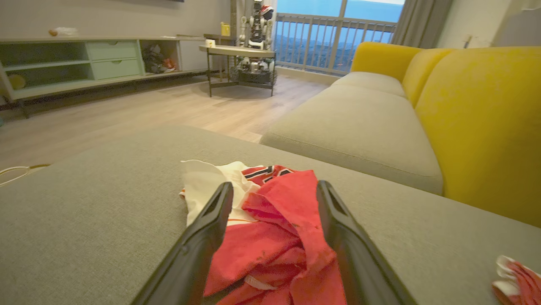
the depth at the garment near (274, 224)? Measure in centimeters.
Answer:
Close to 23.1 cm.
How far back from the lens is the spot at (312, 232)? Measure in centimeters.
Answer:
About 20.3 cm from the camera.
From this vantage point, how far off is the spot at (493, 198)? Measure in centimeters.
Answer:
That's 46.1 cm.
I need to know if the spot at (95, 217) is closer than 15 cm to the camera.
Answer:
no
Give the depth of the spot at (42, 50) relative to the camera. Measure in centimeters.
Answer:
147.6 cm or so.
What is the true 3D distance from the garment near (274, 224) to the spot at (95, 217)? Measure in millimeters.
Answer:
~249 mm
